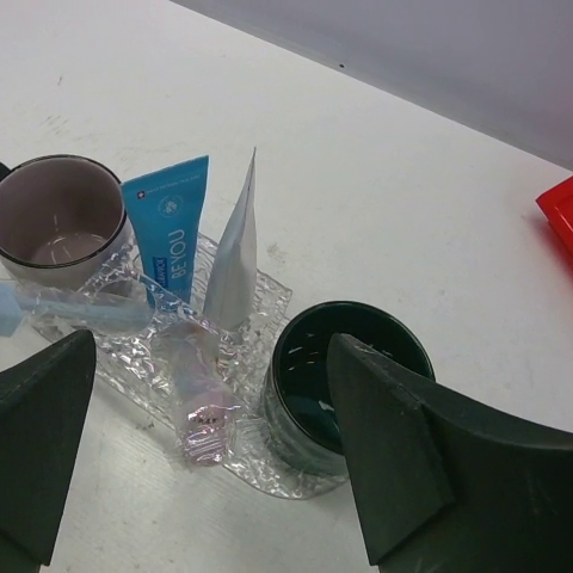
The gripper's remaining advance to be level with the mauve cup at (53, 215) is 18 centimetres.
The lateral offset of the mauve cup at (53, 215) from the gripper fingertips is 12 centimetres left.
